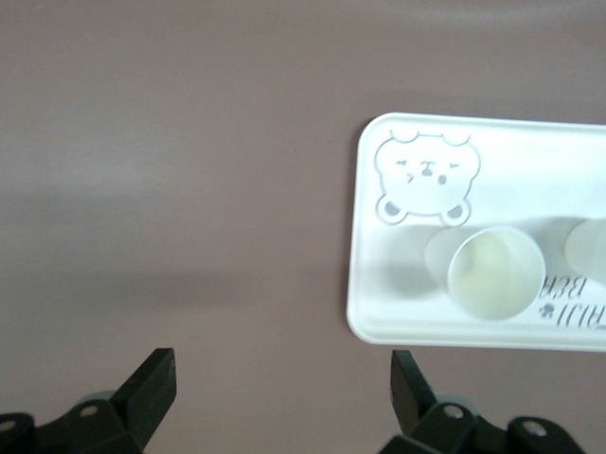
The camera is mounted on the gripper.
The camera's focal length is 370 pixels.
What's the as-the-crow-flies distance from pixel (228,284) to the tray at (406,304)?
[A] 179 mm
[B] 325 mm
Answer: [A] 179 mm
Tell me the distance from the viewpoint to the tray at (406,304).
[A] 109 mm
[B] 368 mm
[C] 201 mm
Answer: [B] 368 mm
Pixel (175,56) from pixel (140,43), distance?
[A] 72 mm
[B] 33 mm
Answer: [B] 33 mm
Are the camera and pixel (276,147) separated by more than 790 mm?
[A] Yes
[B] No
Answer: [B] No
Depth estimate for pixel (490,24), please.
[A] 232 mm
[B] 339 mm
Answer: [B] 339 mm
